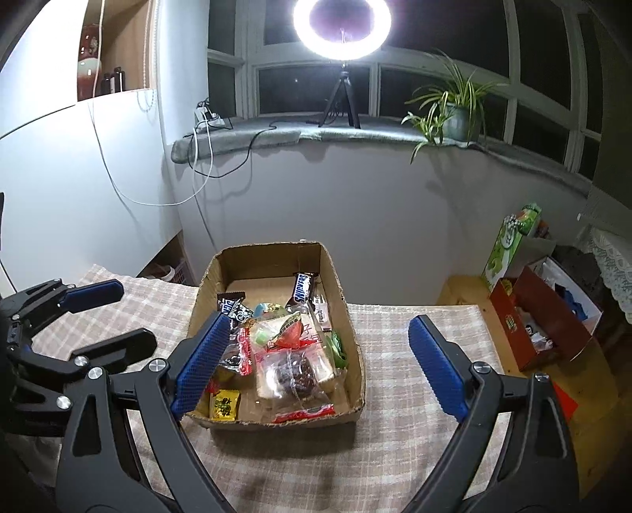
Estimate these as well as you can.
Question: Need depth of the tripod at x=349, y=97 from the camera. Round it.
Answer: Approx. 21 in.

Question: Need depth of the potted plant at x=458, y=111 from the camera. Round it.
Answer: Approx. 17 in.

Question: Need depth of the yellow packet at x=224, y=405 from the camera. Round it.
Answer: Approx. 8 in.

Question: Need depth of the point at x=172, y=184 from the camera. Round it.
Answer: Approx. 27 in.

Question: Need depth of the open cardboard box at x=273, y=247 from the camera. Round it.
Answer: Approx. 14 in.

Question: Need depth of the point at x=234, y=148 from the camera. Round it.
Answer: Approx. 24 in.

